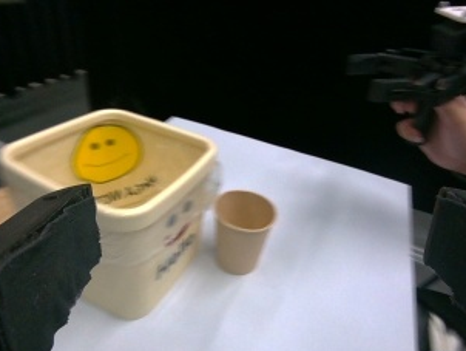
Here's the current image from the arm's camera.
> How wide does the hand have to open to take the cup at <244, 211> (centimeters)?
5.7 cm
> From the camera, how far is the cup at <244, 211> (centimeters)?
42.5 cm
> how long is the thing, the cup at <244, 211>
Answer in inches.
3.9 in
